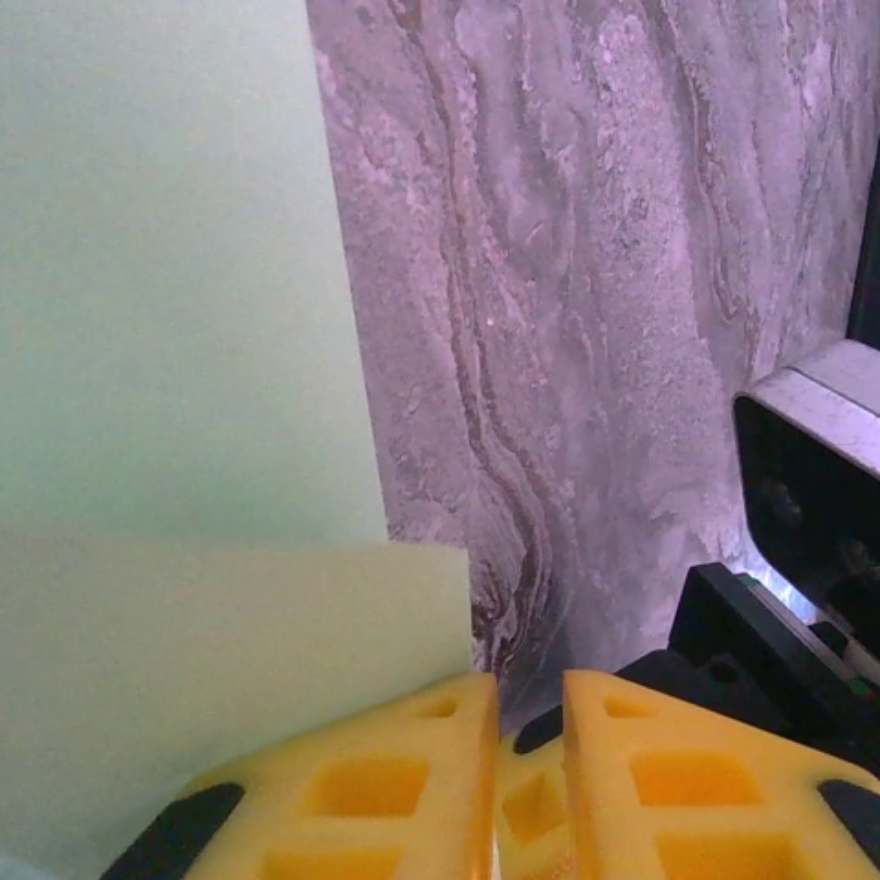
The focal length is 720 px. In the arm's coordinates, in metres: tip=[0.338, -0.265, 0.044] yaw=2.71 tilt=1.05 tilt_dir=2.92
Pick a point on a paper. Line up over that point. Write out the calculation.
Paper: pixel (123, 365)
Going straight down, the gripper lands at: (450, 683)
Gap right in the picture ≈ -0.033 m
Gap up in the picture ≈ 0.048 m
Picture right, in the arm's axes = (cos(yaw), sin(yaw)) = (cos(2.71), sin(2.71)) = (-0.908, 0.418)
Picture up, in the arm's axes = (-sin(yaw), cos(yaw)) = (-0.418, -0.908)
Move = gap right × picture right + gap up × picture up = -0.033 × (-0.908, 0.418) + 0.048 × (-0.418, -0.908) = (0.010, -0.057) m
New position = tip + move = (0.338, -0.265) + (0.010, -0.057) = (0.348, -0.322) m
Length of the move = √(0.010² + (-0.057)²) = 0.058 m
Lined up already (within 0.02 m)? 0.058 ≥ 0.02, so no
